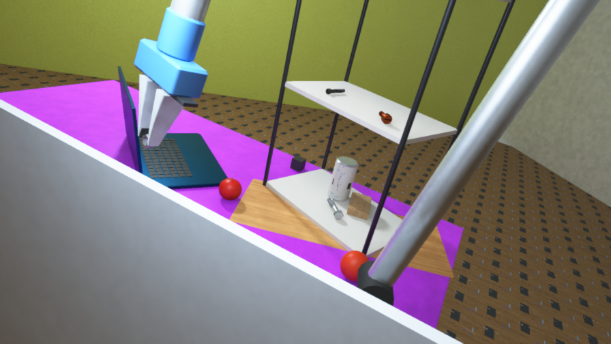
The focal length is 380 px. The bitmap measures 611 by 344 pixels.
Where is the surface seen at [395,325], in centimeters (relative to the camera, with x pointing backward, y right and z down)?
(-44.8, 10.5, 17.9)

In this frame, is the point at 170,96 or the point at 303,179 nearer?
the point at 170,96

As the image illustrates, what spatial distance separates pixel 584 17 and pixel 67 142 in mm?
756

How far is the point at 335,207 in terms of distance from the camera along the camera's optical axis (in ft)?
3.496

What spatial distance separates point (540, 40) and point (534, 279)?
91.16 inches

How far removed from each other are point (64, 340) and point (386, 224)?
2.812 ft

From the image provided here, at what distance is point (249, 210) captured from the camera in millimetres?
1019

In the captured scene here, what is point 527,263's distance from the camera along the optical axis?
8.012 ft

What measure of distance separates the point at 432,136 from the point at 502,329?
145.9cm

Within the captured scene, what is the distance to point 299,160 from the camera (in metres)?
1.280

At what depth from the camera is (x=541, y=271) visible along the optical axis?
94.44 inches

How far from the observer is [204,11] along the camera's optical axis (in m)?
0.501

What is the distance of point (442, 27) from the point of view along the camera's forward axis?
0.686m

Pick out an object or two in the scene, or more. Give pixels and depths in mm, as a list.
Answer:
- box (359, 205): 1102 mm
- can (342, 178): 1106 mm
- laptop (172, 155): 1177 mm
- bolt (335, 209): 1061 mm

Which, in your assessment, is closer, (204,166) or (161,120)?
(161,120)

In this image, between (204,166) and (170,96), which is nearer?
(170,96)

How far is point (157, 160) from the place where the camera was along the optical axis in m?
1.130

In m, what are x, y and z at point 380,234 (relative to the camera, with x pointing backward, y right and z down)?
(-1.030, 0.201, 0.168)
